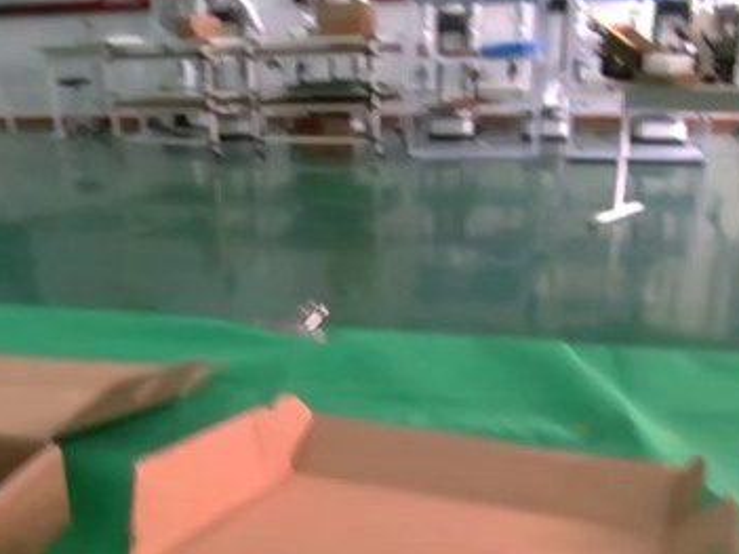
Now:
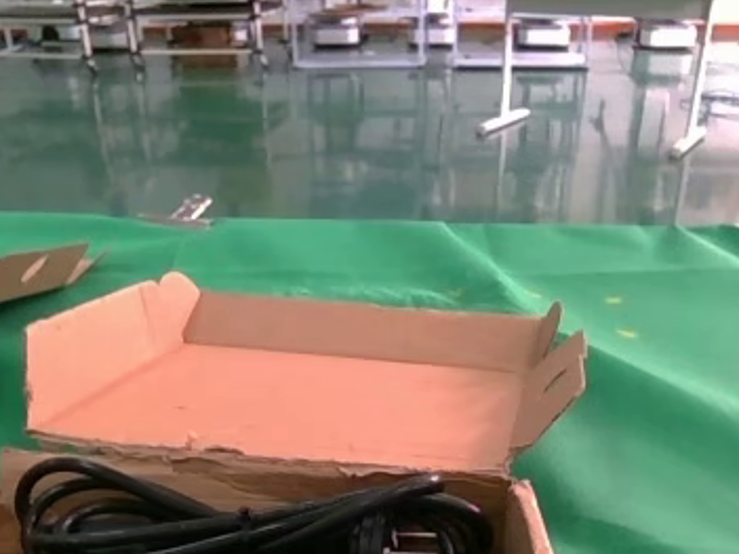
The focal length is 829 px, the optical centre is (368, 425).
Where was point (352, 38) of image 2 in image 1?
[466, 130]
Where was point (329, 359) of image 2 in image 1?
[446, 501]
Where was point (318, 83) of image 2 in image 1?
[431, 171]
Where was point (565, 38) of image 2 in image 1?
[681, 133]
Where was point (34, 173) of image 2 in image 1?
[155, 251]
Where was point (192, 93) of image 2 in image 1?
[309, 178]
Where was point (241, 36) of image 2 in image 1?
[358, 126]
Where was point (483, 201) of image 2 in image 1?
[591, 291]
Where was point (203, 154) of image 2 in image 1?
[315, 237]
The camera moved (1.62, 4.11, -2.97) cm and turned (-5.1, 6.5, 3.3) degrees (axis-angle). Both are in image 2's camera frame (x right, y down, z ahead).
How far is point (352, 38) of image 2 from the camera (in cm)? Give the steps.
Same point in image 1: (466, 130)
Lens distortion: small
Without the rotation = (466, 130) rotated by (5.1, -6.5, -3.3) degrees = (354, 43)
Shift in y = 43 - 38 = 5 px, too small to triangulate
Depth by eye ≈ 424.6 cm
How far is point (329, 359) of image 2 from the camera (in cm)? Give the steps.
Same point in image 1: (446, 501)
Lens distortion: small
Without the rotation = (446, 501) rotated by (5.1, -6.5, -3.3) degrees = (354, 425)
Shift in y = 425 - 359 = 66 px
Pixels from centre = 425 - 425 = 0 px
Depth = (focal length × move down - pixels from centre × move ahead) / shift = (829 × 4.11 - 0 × (-2.97)) / 66 = (3407.19 - 0) / 66 = 3407.19 / 66 = 51.6 cm
